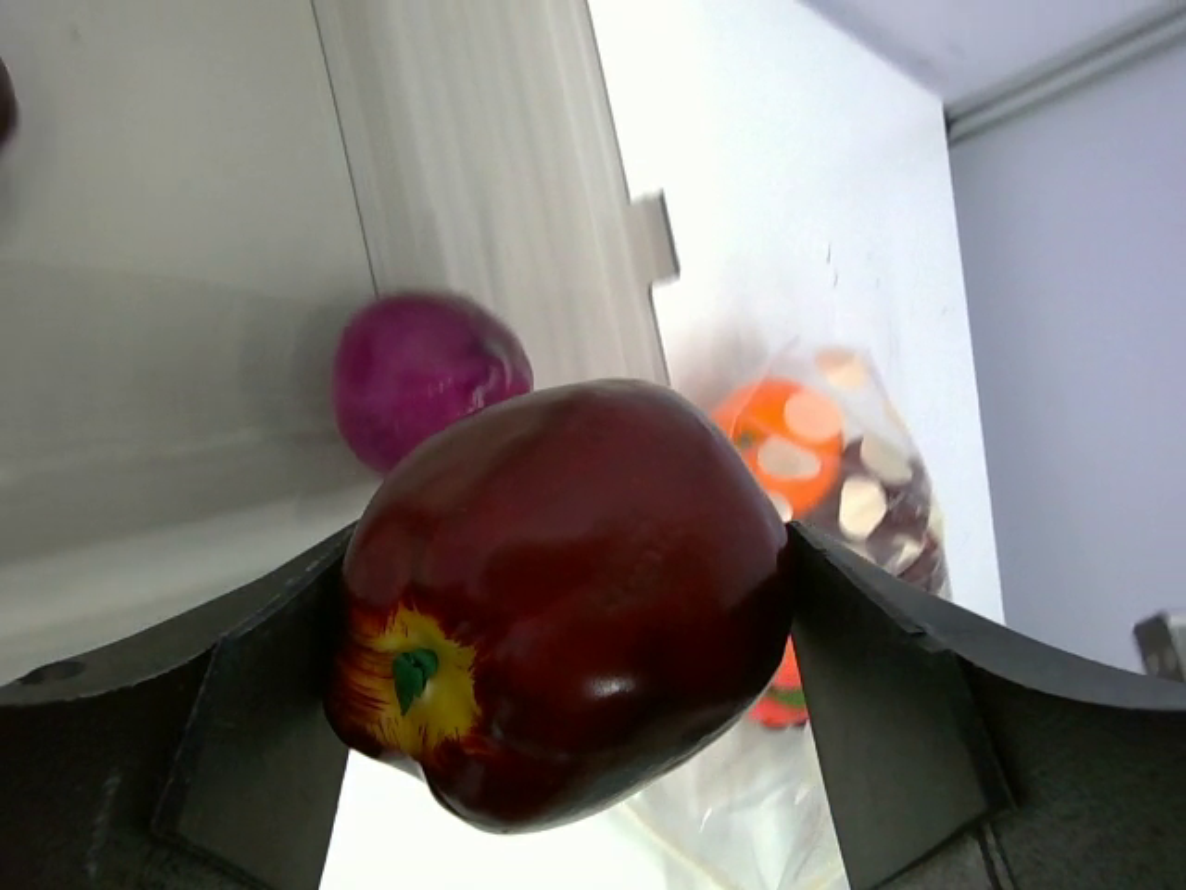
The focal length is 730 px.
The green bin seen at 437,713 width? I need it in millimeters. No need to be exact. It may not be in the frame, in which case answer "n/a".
n/a

